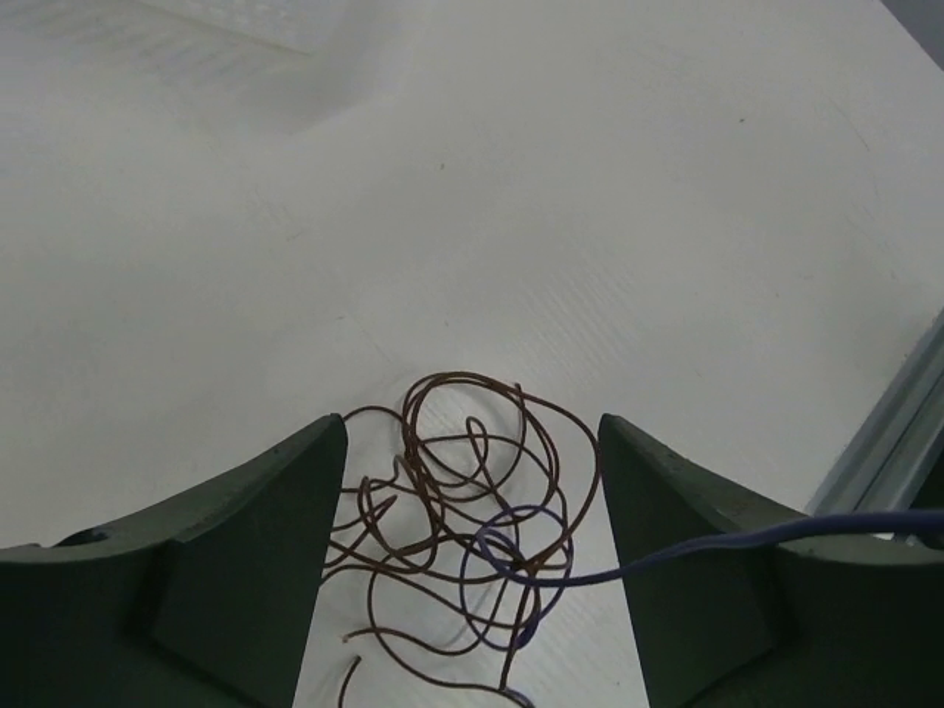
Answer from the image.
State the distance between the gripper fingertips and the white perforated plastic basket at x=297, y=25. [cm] About 25 cm
